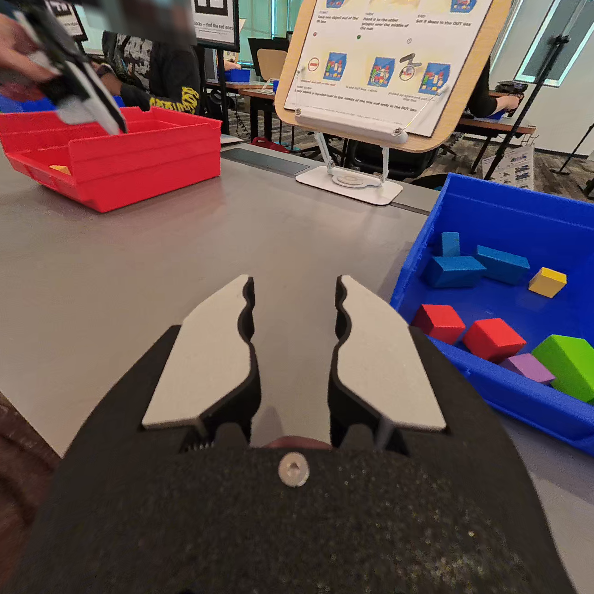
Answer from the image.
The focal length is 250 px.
Distance (the grey table located at (161, 273), the purple block located at (528, 368)):
37.9 centimetres.
real distance the yellow cube located at (548, 282) to the white stand located at (350, 180):
41.8 centimetres.
the spot at (36, 484) to the blue bin located at (518, 397) dist:
38.4 centimetres.
the spot at (152, 305) ↔ the green block located at (569, 361) distance:
38.7 centimetres.
the purple block located at (528, 368) camera range:
20.6 centimetres.
sensor-to-spot at (50, 275) distance:
28.2 centimetres.
the green block located at (569, 361) observed depth:
21.1 centimetres.
